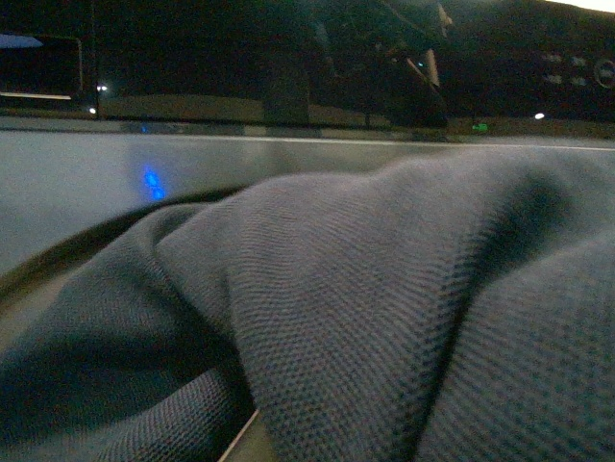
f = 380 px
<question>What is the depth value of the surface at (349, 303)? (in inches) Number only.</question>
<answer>2.4</answer>
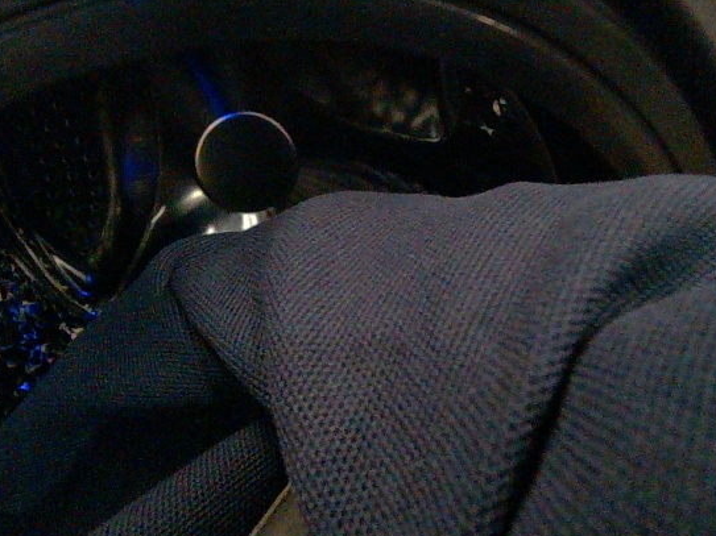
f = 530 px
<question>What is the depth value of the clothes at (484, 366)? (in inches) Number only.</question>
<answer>2.2</answer>
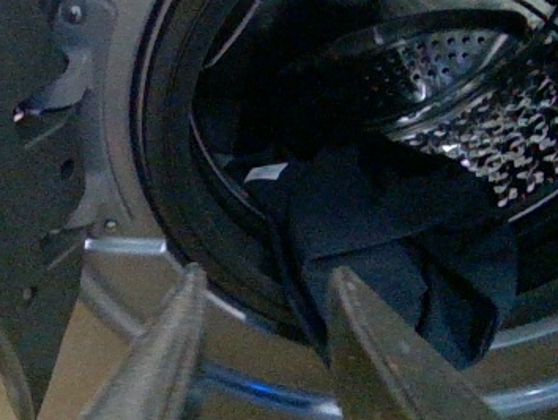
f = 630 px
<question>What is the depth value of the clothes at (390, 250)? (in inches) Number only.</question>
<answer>19.3</answer>
